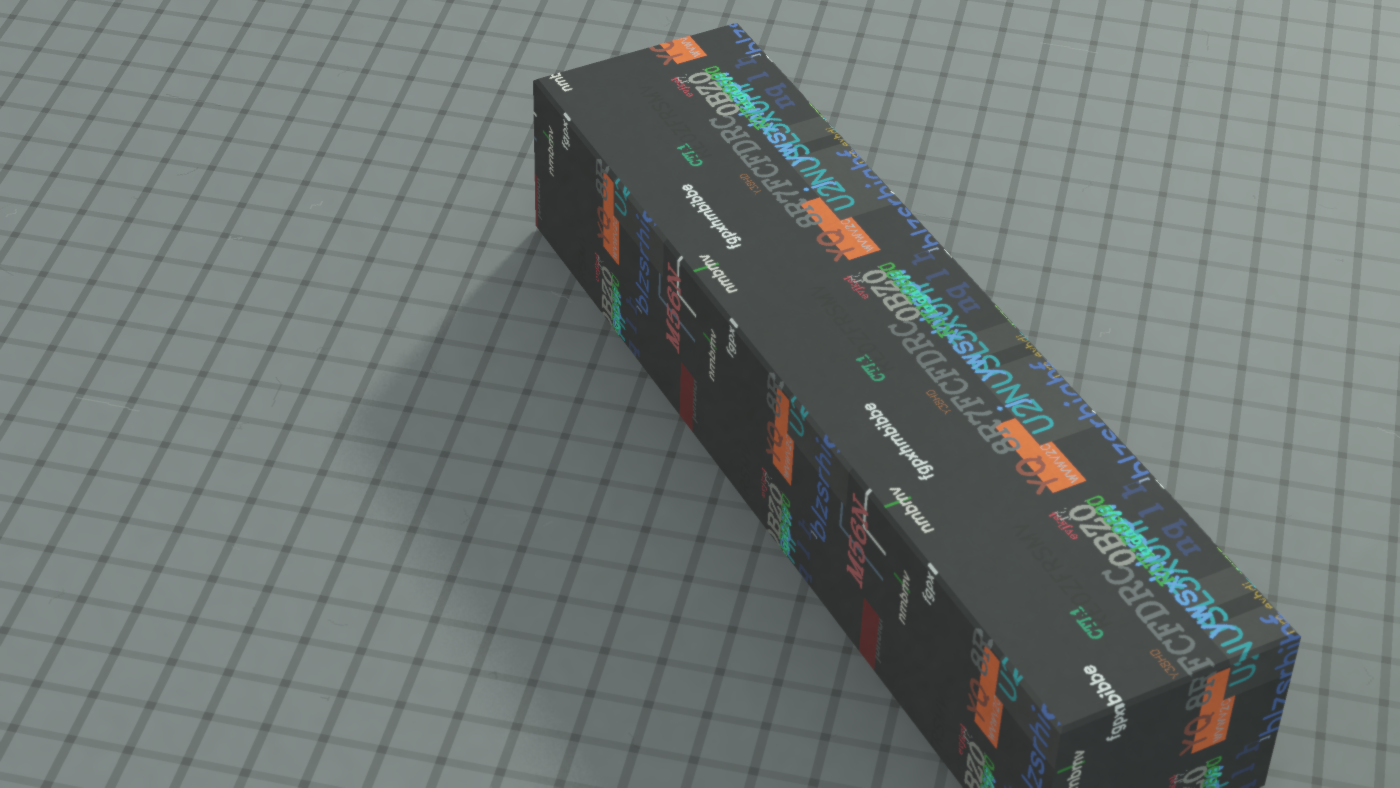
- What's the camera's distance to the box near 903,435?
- 0.512 m
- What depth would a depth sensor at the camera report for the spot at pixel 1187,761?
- 0.486 m
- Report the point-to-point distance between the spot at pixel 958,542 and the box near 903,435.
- 0.028 m
